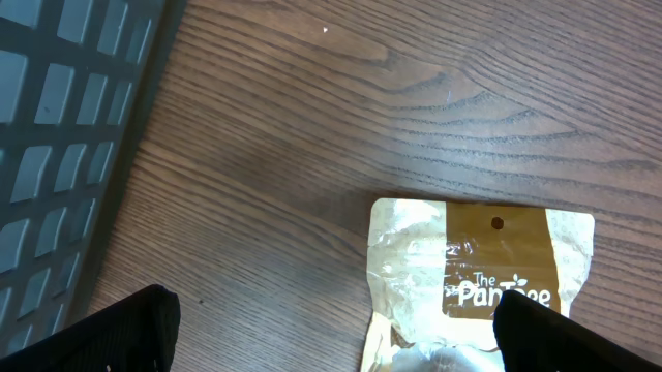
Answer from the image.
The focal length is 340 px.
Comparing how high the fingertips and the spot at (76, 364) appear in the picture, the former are higher.
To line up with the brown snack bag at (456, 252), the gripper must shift right.
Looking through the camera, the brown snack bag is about 18.8cm away.
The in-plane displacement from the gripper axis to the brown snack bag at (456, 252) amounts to 7.1cm to the right and 4.4cm down.
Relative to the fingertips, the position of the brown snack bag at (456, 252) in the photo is higher.
